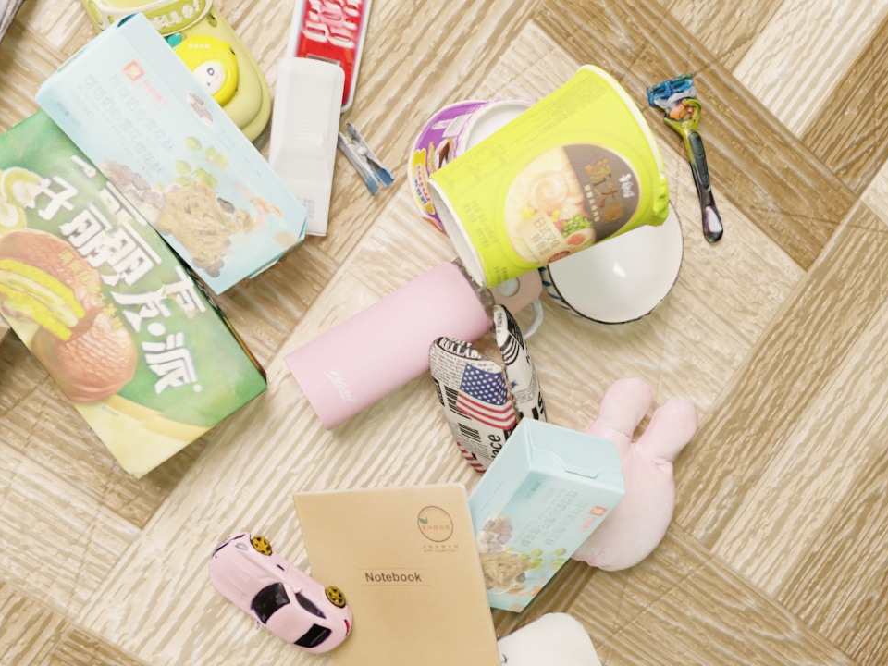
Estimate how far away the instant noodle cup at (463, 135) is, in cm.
62.9
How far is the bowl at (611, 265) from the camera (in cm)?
67.1
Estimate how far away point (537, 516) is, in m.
0.612
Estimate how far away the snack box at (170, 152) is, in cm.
55.9
